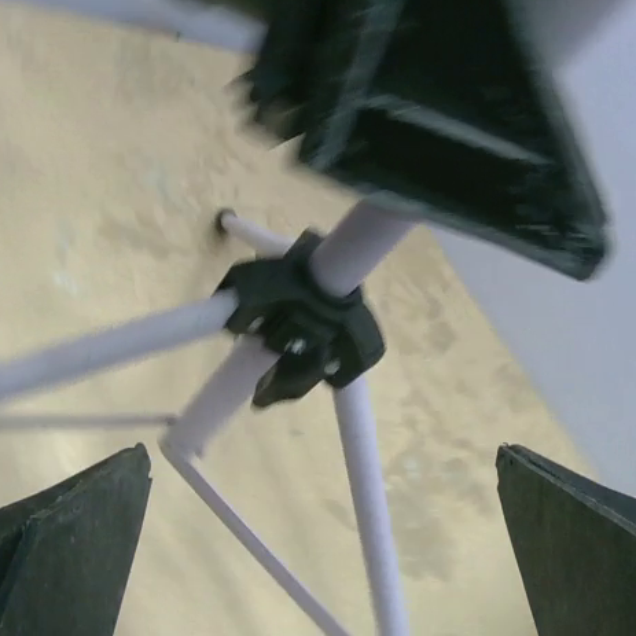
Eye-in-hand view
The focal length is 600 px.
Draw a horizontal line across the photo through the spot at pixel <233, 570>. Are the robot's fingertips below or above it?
In the photo, the robot's fingertips are above the spot at pixel <233, 570>.
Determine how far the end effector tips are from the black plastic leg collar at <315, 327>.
Looks like 6.5 centimetres.
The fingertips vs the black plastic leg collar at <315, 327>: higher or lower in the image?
In the image, the fingertips appear lower than the black plastic leg collar at <315, 327>.
